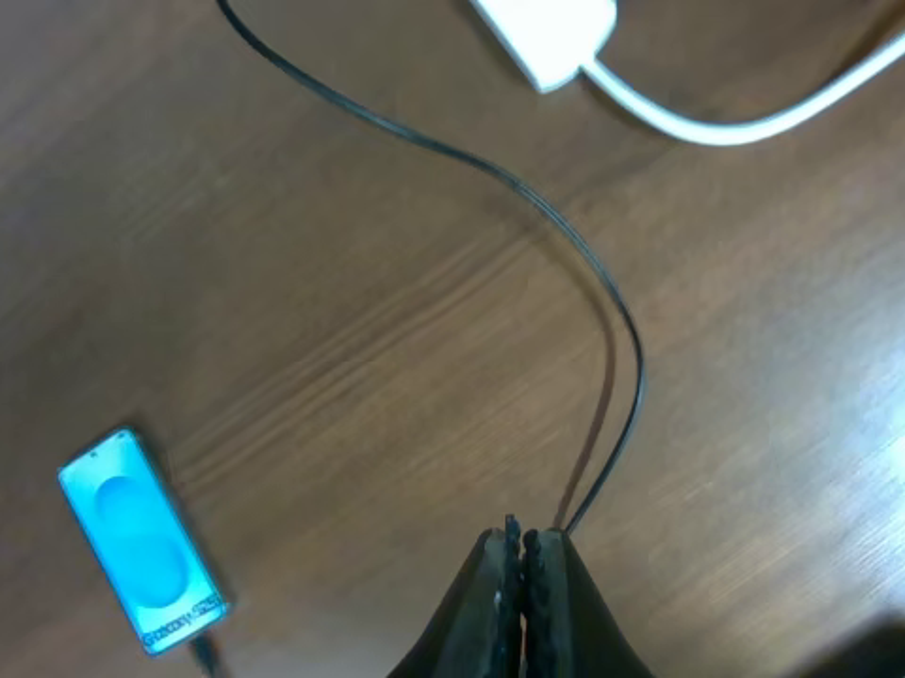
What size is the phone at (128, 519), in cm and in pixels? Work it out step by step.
True size ≈ 14.7 cm
Edges: (90, 448), (191, 636)
Apparent size = √((191 − 90)² + (636 − 448)²) = 213 px
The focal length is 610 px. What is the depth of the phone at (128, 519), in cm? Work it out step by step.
Distance = focal length × true size ÷ apparent size = 610 × 14.7 ÷ 213 = 42.1 cm
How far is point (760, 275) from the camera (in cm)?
36.8
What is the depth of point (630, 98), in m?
0.36
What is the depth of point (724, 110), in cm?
37.3
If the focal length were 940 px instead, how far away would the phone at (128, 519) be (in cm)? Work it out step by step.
Distance = focal length × true size ÷ apparent size = 940 × 14.7 ÷ 213 = 64.9 cm
